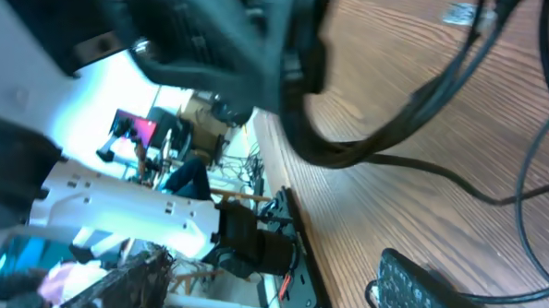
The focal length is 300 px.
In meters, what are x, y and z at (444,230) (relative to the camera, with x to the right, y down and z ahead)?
(0.173, 0.078, 0.302)

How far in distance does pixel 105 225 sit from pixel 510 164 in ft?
1.351

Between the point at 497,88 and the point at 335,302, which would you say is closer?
the point at 497,88

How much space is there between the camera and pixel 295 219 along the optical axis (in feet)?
1.668

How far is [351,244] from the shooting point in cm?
40.2

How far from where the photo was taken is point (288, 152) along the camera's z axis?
652mm

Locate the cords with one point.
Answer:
[382, 147]

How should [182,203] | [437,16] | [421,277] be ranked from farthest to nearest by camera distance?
1. [437,16]
2. [182,203]
3. [421,277]

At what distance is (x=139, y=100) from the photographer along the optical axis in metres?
3.296

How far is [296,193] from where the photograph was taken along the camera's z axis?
56.8 centimetres

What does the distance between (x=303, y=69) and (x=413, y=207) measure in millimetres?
328

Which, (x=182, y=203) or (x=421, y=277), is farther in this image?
(x=182, y=203)

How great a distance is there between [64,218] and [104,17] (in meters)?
0.273

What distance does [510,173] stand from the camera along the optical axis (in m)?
0.267

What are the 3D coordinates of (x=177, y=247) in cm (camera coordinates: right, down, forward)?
(-11.7, 11.4, 36.6)

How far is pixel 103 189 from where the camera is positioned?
0.326 metres

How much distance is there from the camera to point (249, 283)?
1923mm

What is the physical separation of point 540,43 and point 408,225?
0.221 metres
